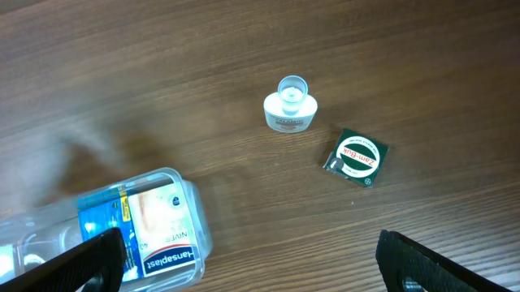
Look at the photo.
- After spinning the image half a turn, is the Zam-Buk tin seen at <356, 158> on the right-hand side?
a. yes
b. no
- b. no
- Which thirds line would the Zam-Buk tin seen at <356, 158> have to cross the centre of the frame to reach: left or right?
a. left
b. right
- a. left
